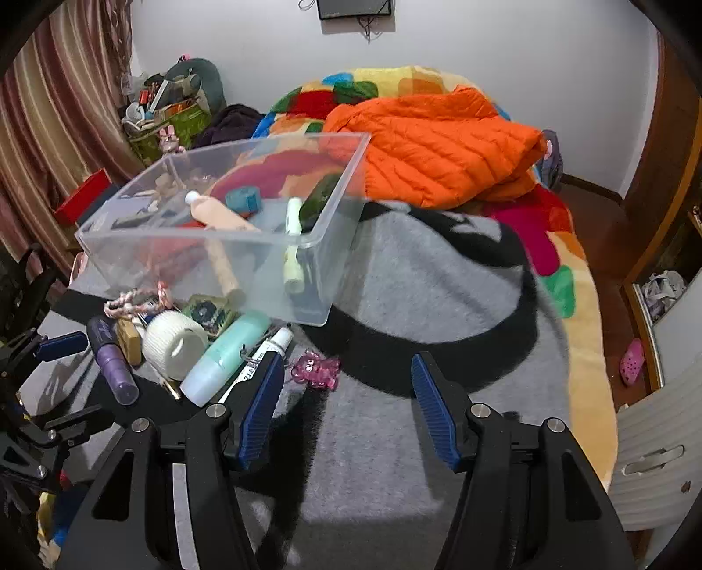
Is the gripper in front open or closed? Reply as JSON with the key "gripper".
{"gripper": "open"}
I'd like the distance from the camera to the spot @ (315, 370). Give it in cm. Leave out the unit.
14.9
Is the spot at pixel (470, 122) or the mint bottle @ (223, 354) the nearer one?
mint bottle @ (223, 354)
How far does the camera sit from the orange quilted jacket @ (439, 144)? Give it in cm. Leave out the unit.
39.1
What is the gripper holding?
The gripper isn't holding anything.
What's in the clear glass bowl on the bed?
It's a clear plastic bin, not a bowl; it holds bottles and other small items.
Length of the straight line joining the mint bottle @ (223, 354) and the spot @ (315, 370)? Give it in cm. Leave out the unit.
5.5
